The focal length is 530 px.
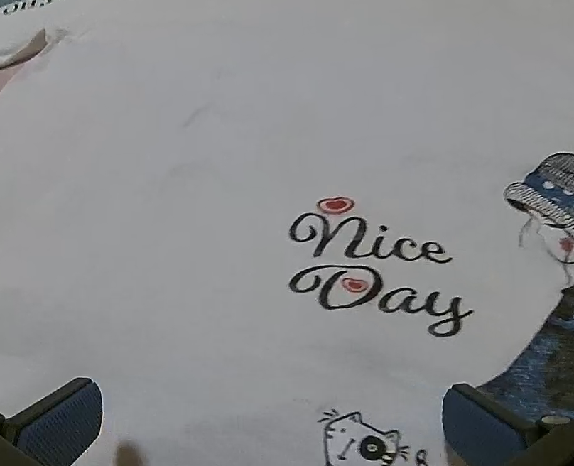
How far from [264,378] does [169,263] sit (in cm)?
6.3

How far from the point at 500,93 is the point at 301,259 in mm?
150

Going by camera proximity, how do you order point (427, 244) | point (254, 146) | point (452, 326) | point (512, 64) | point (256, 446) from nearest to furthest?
point (256, 446) < point (452, 326) < point (427, 244) < point (254, 146) < point (512, 64)

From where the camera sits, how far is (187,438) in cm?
15.7

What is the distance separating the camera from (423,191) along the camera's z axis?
21.8 centimetres

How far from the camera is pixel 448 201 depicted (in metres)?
0.214

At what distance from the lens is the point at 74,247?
0.701 ft

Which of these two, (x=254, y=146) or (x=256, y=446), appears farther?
(x=254, y=146)

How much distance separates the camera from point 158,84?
288 millimetres

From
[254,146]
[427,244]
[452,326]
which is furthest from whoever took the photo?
[254,146]

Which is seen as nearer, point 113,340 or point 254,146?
point 113,340

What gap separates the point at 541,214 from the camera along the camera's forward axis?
203mm

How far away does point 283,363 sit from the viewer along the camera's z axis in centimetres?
17.2

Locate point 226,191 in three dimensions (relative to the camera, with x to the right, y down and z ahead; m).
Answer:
(-0.026, -0.018, 0.227)

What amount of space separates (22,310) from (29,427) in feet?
0.385

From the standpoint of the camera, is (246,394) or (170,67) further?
(170,67)

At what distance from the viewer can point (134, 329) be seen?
185 mm

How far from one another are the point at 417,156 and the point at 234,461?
15.2 centimetres

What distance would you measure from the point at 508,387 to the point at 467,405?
5.5 centimetres

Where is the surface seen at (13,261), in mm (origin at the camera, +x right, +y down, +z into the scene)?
(-121, 11, 211)

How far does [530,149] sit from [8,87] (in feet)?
1.039

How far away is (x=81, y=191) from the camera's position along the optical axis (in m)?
0.235

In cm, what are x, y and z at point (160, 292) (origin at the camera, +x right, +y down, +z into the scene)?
(-4.8, 2.2, 19.5)
